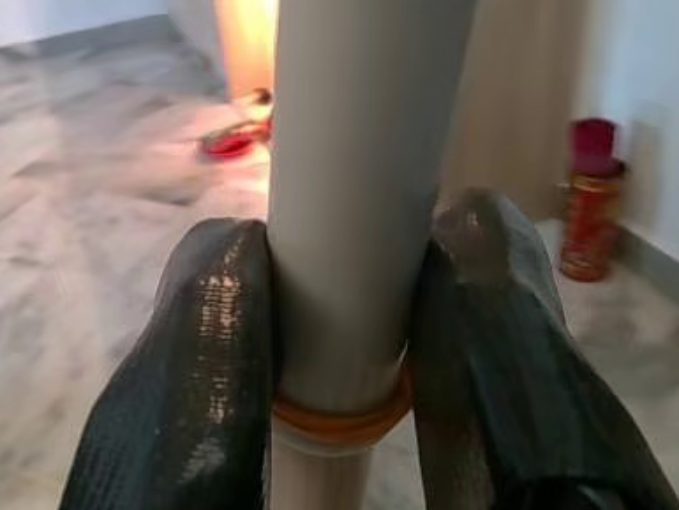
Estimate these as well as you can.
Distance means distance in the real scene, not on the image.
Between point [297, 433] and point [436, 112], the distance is 0.047 m.
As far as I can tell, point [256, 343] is 0.072 m from the camera.
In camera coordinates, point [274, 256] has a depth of 0.085 m.
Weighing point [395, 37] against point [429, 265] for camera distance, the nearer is point [395, 37].
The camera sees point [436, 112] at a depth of 0.076 m.
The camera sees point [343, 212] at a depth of 0.079 m.
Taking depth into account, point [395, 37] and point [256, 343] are 0.032 m apart.
